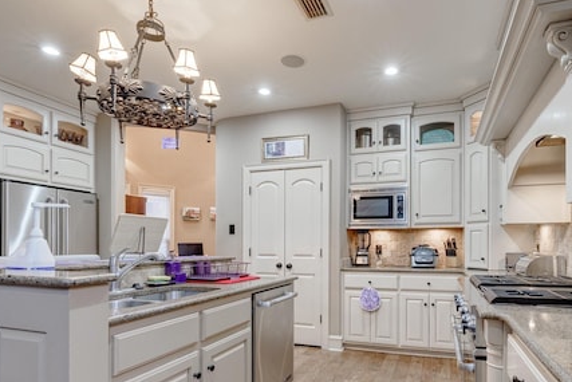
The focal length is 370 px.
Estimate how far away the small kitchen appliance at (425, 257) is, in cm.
409.8
